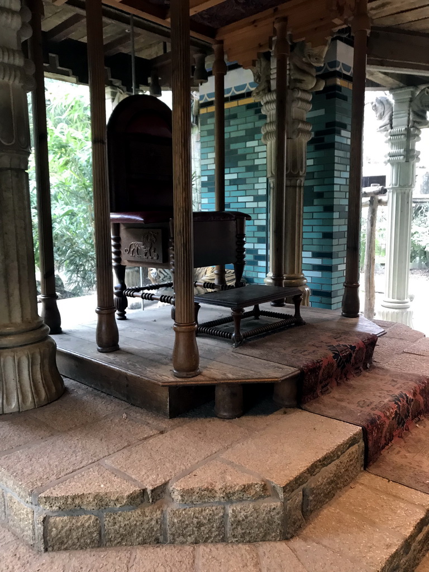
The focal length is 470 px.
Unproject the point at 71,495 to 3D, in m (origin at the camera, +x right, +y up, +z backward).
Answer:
(-0.49, -0.72, -1.63)

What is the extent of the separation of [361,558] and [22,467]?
1.26 m

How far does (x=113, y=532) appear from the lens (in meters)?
1.67

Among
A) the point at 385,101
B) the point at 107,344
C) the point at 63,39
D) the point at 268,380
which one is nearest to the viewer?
the point at 268,380

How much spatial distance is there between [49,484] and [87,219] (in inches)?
371

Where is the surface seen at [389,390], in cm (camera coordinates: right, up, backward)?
(93, -56, -251)

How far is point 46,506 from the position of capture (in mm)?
1628

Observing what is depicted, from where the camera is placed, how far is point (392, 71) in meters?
4.80

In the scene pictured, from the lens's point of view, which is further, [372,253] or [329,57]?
[372,253]

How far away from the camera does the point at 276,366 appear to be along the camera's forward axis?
7.73 feet

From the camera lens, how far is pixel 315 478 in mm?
1839

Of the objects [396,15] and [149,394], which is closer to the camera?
[149,394]

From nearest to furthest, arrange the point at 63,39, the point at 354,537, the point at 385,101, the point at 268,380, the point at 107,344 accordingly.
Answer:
1. the point at 354,537
2. the point at 268,380
3. the point at 107,344
4. the point at 63,39
5. the point at 385,101

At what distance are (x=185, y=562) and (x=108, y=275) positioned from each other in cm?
147

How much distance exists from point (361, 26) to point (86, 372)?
2788 millimetres

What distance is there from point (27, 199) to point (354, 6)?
249 centimetres

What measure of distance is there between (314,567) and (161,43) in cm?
445

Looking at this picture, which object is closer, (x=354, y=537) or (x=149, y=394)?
(x=354, y=537)

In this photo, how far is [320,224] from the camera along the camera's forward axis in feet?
16.8

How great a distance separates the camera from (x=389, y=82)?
6.11 metres

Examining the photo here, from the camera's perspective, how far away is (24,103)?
224 centimetres

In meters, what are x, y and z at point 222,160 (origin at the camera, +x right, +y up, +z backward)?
(0.06, 1.05, -3.94)

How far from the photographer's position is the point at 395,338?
136 inches
